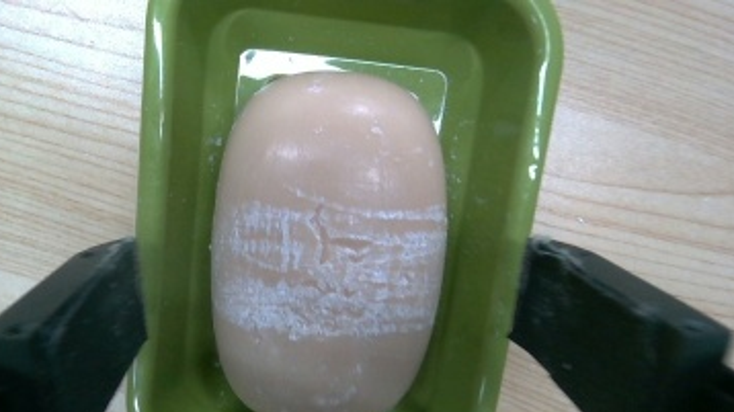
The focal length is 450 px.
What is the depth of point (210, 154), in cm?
10.8
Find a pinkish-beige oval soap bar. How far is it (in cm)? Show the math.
Position in the image: (331, 224)
Edges: (214, 243), (443, 259)
Apparent size = sqrt((443 - 214)**2 + (259 - 243)**2) = 230 px
Actual size ~ 4.7 cm
Depth = focal length * actual size / apparent size = 450 * 4.7 / 230 = 9.2 cm
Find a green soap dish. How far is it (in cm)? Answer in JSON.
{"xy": [470, 52], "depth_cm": 10.4}
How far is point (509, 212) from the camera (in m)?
0.093
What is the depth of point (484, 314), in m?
0.099
